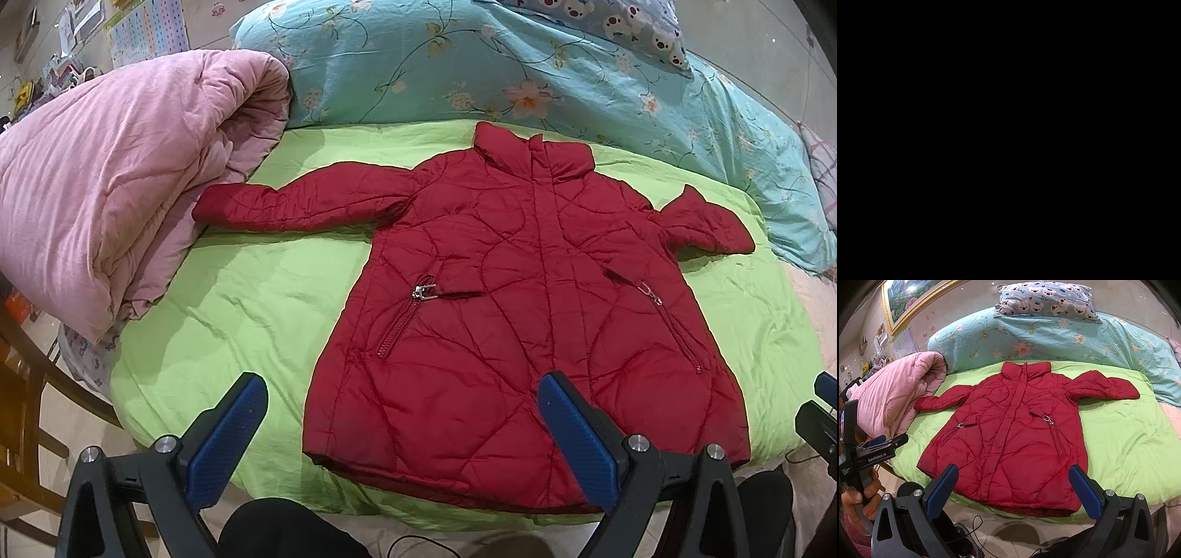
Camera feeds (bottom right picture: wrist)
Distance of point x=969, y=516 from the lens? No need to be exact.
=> 23 in
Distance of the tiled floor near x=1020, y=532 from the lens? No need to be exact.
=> 19 in
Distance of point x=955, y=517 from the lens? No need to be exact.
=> 23 in
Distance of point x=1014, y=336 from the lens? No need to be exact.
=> 23 in
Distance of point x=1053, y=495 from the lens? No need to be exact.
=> 8 in
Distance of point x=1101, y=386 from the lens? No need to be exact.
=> 16 in
